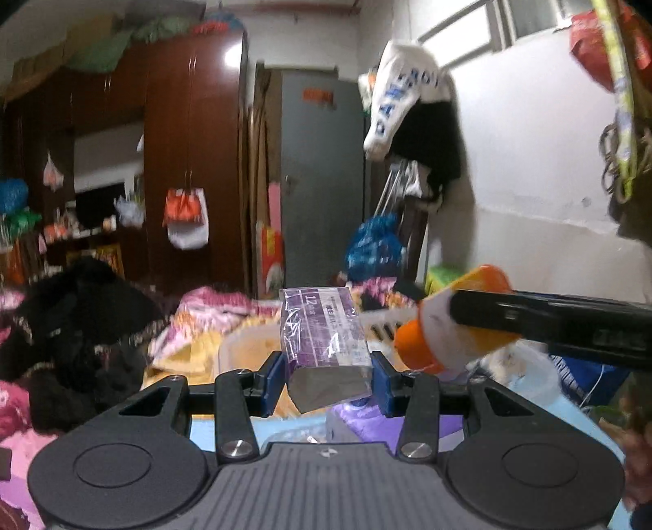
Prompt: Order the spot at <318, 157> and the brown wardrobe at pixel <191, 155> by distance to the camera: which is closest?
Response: the brown wardrobe at pixel <191, 155>

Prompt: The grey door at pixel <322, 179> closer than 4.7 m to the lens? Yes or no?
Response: yes

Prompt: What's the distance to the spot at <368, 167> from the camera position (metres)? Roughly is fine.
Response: approximately 2.6 m

